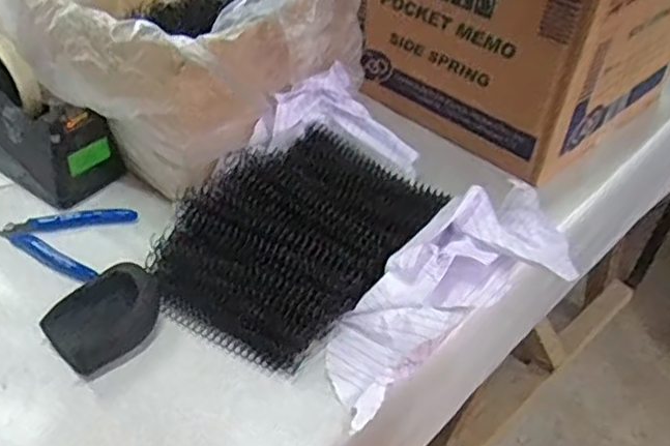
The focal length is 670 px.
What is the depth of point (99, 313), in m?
0.499
